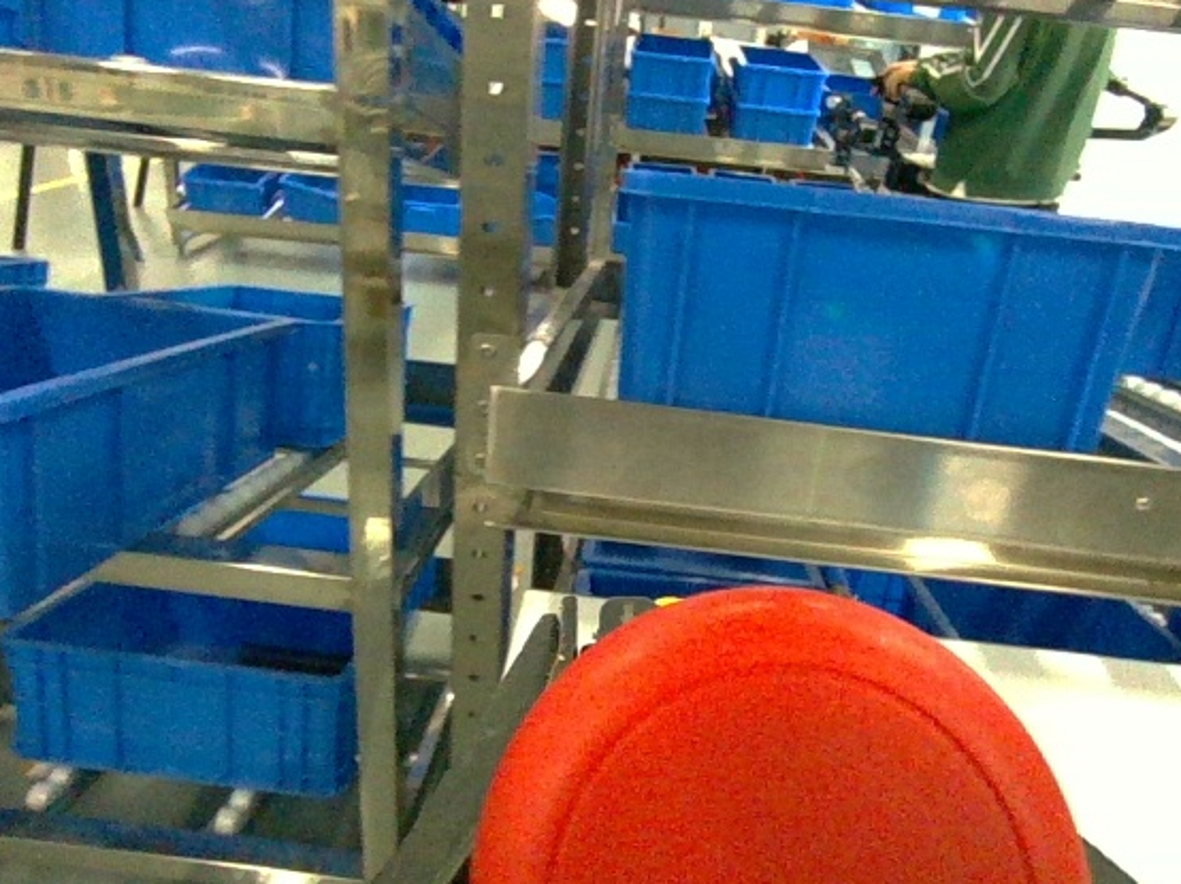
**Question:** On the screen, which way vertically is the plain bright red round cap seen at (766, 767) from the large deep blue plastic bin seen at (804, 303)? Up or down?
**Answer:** down

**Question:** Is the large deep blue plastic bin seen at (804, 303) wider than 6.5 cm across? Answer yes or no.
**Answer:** yes

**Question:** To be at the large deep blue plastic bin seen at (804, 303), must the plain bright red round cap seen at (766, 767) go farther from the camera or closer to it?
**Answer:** farther

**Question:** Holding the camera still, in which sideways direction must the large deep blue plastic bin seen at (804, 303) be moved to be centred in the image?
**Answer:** left

